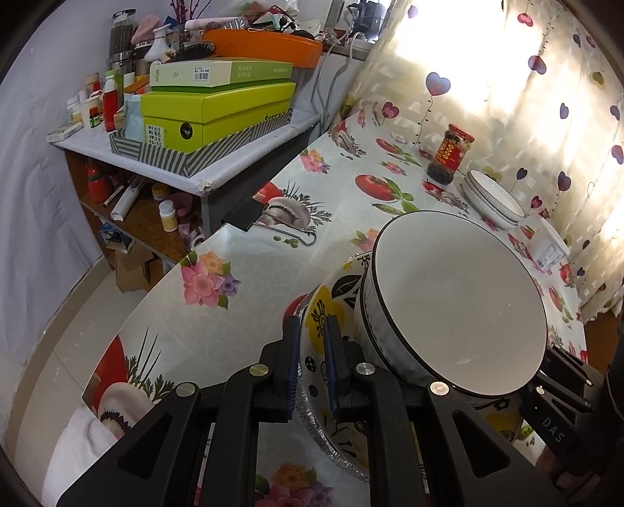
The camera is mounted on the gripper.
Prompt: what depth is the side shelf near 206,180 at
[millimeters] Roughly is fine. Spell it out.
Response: Two hundred eighty-one millimetres

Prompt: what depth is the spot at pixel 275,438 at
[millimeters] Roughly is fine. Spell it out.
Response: One hundred twenty-three millimetres

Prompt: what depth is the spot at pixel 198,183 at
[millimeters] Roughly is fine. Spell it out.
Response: Two hundred seventy-four millimetres

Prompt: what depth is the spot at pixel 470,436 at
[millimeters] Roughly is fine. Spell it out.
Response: Forty-five millimetres

